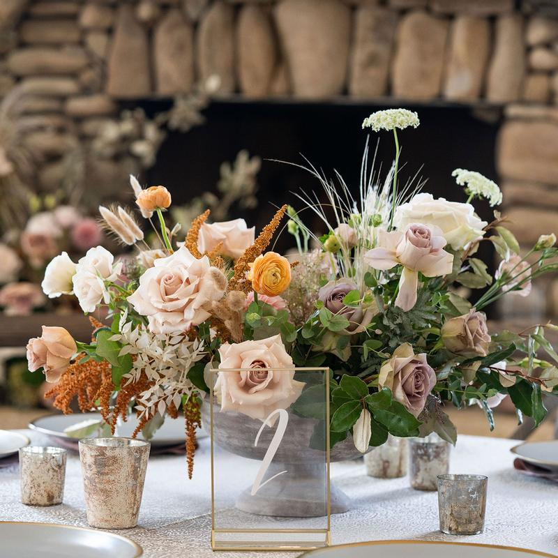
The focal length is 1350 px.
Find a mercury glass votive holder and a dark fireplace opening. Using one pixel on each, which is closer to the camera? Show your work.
Mercury glass votive holder: pixel (113, 480), depth ≈ 145.4 cm
Dark fireplace opening: pixel (323, 151), depth ≈ 461.2 cm
Depths: 145.4 < 461.2
Answer: mercury glass votive holder
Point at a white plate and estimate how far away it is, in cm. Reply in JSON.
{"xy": [123, 430], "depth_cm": 193.5}
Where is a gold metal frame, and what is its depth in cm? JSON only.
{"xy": [275, 531], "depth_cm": 142.4}
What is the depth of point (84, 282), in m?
1.534
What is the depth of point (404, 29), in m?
4.351
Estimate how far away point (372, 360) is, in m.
1.505
